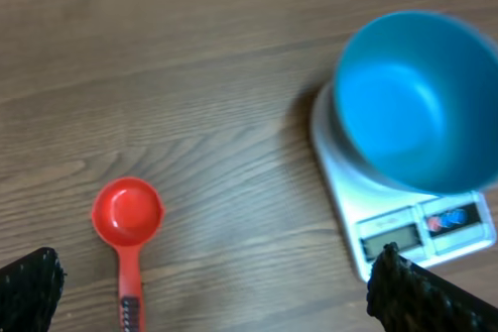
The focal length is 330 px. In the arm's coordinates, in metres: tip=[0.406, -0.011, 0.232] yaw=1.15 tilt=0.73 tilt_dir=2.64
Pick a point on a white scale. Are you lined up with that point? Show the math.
White scale: pixel (439, 226)
Spot straight below the gripper: (202, 250)
Gap right in the image: about 0.241 m
Gap up in the image: about 0.025 m
Image right, in the arm's axes = (cos(yaw), sin(yaw)) = (cos(1.15), sin(1.15)) = (0.408, 0.913)
Image up, in the arm's axes = (-sin(yaw), cos(yaw)) = (-0.913, 0.408)
Move = gap right * image right + gap up * image up = 0.241 * (0.408, 0.913) + 0.025 * (-0.913, 0.408) = (0.076, 0.230) m
New position = tip + move = (0.406, -0.011) + (0.076, 0.230) = (0.482, 0.219) m
Length of the move = sqrt(0.076^2 + 0.230^2) = 0.242 m
Lined up (within 0.02 m)? 0.242 >= 0.02, so no
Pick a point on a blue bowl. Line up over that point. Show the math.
Blue bowl: pixel (429, 99)
Spot straight below the gripper: (202, 250)
Gap right in the image: about 0.232 m
Gap up in the image: about 0.154 m
Image right, in the arm's axes = (cos(yaw), sin(yaw)) = (cos(1.15), sin(1.15)) = (0.408, 0.913)
Image up, in the arm's axes = (-sin(yaw), cos(yaw)) = (-0.913, 0.408)
Move = gap right * image right + gap up * image up = 0.232 * (0.408, 0.913) + 0.154 * (-0.913, 0.408) = (-0.046, 0.275) m
New position = tip + move = (0.406, -0.011) + (-0.046, 0.275) = (0.360, 0.264) m
Length of the move = sqrt((-0.046)^2 + 0.275^2) = 0.279 m
Already lined up (within 0.02 m)? 0.279 >= 0.02, so no
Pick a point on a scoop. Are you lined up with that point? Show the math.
Scoop: pixel (127, 214)
Spot straight below the gripper: (202, 250)
Gap right in the image: about -0.072 m
Gap up in the image: about 0.033 m
Image right, in the arm's axes = (cos(yaw), sin(yaw)) = (cos(1.15), sin(1.15)) = (0.408, 0.913)
Image up, in the arm's axes = (-sin(yaw), cos(yaw)) = (-0.913, 0.408)
Move = gap right * image right + gap up * image up = -0.072 * (0.408, 0.913) + 0.033 * (-0.913, 0.408) = (-0.060, -0.052) m
New position = tip + move = (0.406, -0.011) + (-0.060, -0.052) = (0.346, -0.063) m
Length of the move = sqrt((-0.060)^2 + (-0.052)^2) = 0.079 m
Lined up (within 0.02 m)? 0.079 >= 0.02, so no
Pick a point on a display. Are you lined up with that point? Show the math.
Display: pixel (403, 235)
Spot straight below the gripper: (202, 250)
Gap right in the image: about 0.201 m
Gap up in the image: about 0.016 m
Image right, in the arm's axes = (cos(yaw), sin(yaw)) = (cos(1.15), sin(1.15)) = (0.408, 0.913)
Image up, in the arm's axes = (-sin(yaw), cos(yaw)) = (-0.913, 0.408)
Move = gap right * image right + gap up * image up = 0.201 * (0.408, 0.913) + 0.016 * (-0.913, 0.408) = (0.067, 0.190) m
New position = tip + move = (0.406, -0.011) + (0.067, 0.190) = (0.473, 0.179) m
Length of the move = sqrt(0.067^2 + 0.190^2) = 0.201 m
Lined up (within 0.02 m)? 0.201 >= 0.02, so no
